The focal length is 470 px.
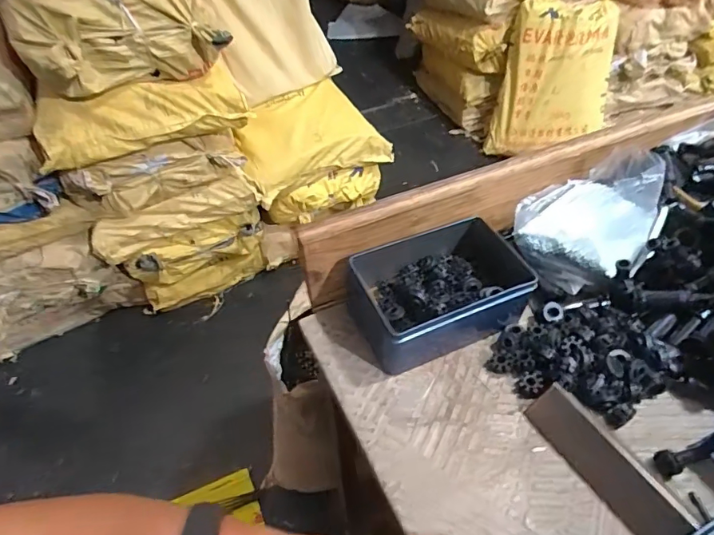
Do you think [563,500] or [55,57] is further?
[55,57]

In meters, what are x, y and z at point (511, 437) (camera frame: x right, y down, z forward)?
(0.123, 0.136, 0.379)

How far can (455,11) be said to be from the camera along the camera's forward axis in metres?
2.078

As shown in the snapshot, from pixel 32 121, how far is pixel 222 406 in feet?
2.783

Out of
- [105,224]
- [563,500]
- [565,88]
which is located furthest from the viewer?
[565,88]

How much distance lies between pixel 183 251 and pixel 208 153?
32.0 centimetres

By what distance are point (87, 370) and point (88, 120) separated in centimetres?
72.1

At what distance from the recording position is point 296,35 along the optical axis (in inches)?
57.98

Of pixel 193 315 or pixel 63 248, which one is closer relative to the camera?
pixel 63 248

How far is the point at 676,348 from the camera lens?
1.347 feet

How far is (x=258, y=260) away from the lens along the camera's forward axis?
1.561 m

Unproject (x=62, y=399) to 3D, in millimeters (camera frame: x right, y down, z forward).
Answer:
(-811, 364, 1308)

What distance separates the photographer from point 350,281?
0.476 meters

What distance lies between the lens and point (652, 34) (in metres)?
1.921

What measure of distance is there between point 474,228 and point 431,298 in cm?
8.9

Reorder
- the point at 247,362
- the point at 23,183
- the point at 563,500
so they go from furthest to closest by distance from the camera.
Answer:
1. the point at 247,362
2. the point at 23,183
3. the point at 563,500

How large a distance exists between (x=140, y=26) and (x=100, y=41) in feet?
0.279

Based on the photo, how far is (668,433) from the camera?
0.383 metres

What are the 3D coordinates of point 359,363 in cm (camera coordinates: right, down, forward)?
(0.3, 8.7, 43.0)

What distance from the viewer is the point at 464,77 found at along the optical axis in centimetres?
210.9

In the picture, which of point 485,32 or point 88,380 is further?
point 485,32

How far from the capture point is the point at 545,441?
376 mm

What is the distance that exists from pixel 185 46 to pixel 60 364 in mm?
956
